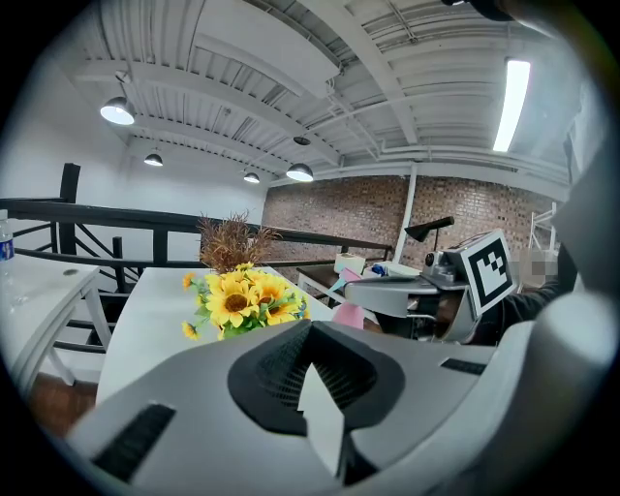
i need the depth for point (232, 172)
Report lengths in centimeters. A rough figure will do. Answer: Around 429 cm.
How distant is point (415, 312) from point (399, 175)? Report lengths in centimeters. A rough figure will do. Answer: Around 331 cm.
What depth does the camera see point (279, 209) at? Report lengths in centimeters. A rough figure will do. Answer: Around 501 cm.
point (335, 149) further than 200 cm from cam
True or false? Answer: True.
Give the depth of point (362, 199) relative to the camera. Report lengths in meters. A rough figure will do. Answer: Around 3.05 m.
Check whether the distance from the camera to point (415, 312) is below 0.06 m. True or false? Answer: False.
